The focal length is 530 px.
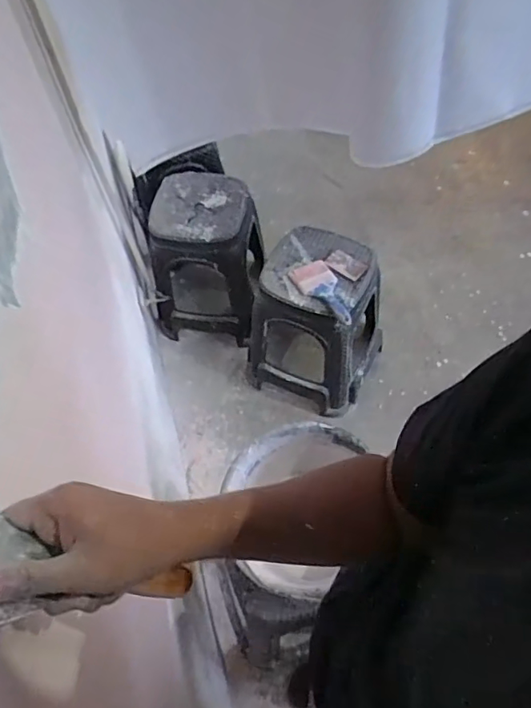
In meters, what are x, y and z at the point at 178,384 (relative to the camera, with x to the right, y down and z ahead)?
(-0.285, 0.099, 1.739)

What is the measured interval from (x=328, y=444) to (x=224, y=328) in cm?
88.6

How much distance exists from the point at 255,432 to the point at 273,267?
0.576m

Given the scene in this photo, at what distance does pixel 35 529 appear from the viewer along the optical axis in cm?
33.7

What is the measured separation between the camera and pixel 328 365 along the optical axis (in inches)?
60.86

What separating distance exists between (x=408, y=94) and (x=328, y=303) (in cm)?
53.6

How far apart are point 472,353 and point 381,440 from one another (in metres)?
0.462

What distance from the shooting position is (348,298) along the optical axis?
139.2cm

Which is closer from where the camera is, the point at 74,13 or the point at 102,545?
the point at 102,545

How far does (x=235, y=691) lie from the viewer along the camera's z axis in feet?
4.324

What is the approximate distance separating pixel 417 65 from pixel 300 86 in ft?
0.711

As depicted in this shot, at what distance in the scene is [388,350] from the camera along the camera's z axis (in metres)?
1.877

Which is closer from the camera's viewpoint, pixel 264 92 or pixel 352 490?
pixel 352 490

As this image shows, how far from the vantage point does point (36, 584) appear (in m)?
0.315

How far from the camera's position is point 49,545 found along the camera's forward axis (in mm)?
341

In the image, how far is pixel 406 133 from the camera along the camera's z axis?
1085 millimetres

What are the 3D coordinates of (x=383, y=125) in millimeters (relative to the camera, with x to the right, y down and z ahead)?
(233, -451, 1051)

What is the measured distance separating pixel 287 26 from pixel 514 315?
4.941 ft

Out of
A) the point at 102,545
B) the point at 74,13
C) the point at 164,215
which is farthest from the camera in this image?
the point at 164,215

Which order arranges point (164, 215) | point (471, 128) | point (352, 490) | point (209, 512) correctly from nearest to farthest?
point (209, 512) → point (352, 490) → point (471, 128) → point (164, 215)

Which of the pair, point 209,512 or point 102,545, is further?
point 209,512

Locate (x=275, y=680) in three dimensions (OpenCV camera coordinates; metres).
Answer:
(0.025, 0.831, 1.332)

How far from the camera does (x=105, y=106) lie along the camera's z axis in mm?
1259
